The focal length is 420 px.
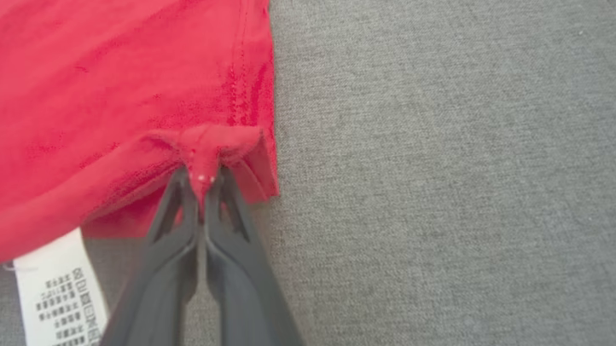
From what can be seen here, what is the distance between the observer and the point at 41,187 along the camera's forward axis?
6.40 inches

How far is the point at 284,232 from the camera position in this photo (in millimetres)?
158

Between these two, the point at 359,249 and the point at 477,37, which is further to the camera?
the point at 477,37

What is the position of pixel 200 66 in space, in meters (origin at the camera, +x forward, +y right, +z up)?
(0.191, -0.050, 0.050)

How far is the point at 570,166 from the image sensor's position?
0.167m

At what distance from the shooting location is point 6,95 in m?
0.189

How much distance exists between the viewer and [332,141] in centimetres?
17.5

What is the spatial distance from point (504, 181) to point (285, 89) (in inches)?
3.58

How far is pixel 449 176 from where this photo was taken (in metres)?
0.167

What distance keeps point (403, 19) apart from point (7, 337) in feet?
0.714

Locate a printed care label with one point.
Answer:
(58, 305)

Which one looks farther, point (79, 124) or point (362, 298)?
point (79, 124)

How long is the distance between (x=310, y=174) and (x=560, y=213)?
8.4 cm

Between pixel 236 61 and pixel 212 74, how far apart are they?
13 mm

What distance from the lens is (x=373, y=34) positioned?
0.663ft

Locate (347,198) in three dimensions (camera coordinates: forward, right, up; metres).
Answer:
(0.163, 0.014, -0.010)

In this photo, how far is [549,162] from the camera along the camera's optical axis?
0.168m

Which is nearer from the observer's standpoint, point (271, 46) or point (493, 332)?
point (493, 332)
